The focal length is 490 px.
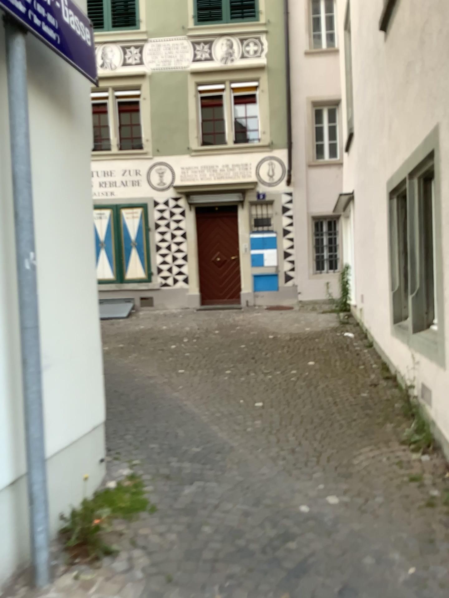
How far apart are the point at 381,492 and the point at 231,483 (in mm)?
923

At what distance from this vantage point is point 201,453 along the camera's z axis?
3641mm

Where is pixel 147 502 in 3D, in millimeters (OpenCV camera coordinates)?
(-425, 1117, 2686)

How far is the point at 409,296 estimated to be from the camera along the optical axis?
4367mm

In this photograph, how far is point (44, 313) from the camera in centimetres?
243

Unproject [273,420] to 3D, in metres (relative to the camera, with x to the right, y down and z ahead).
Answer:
(0.42, 1.08, 4.30)

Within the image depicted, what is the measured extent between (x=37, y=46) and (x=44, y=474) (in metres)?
1.99

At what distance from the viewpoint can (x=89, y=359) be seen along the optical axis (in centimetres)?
290

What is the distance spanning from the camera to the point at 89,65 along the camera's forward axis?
104 inches

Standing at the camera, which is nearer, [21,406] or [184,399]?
[21,406]

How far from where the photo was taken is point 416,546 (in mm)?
2461

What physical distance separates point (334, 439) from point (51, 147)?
2874 millimetres

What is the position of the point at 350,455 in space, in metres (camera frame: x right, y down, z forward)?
(0.90, 1.14, 3.55)

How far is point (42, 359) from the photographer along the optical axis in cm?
236

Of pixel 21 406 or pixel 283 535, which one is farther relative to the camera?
pixel 283 535

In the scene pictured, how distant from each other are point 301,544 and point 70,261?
1.92 meters

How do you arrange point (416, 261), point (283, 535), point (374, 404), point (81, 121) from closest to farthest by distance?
point (283, 535), point (81, 121), point (416, 261), point (374, 404)

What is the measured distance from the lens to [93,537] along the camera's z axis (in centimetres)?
237

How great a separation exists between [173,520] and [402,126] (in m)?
3.76

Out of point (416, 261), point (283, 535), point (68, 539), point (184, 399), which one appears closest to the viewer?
point (68, 539)

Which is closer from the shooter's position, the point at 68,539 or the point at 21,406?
the point at 21,406

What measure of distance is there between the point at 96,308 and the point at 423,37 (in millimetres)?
3032

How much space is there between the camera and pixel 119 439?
3840 mm
